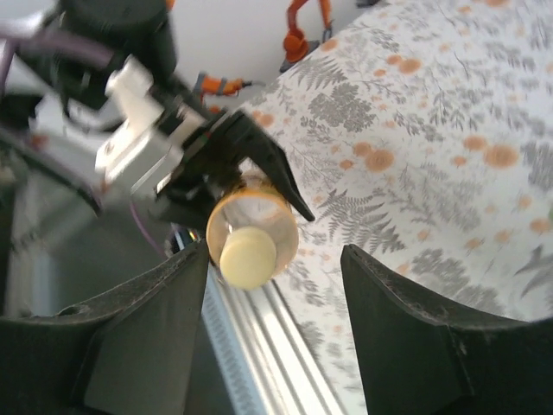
From the wrist camera view, how far is the pale yellowish round plastic cap from the fingertips? A rough figure will do.

3 centimeters.

